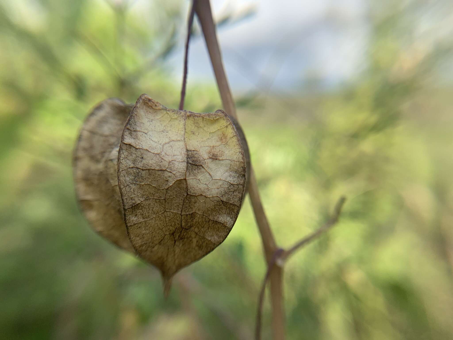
Prompt: I need the length of the papery seed pod seen at (179, 183). In inches, please. Roughly is fine. Digits only.
Response: 1

Prompt: What depth does the camera see the papery seed pod seen at (179, 183) at? In inches, please. Roughly is fine. Digits only.
Response: 2

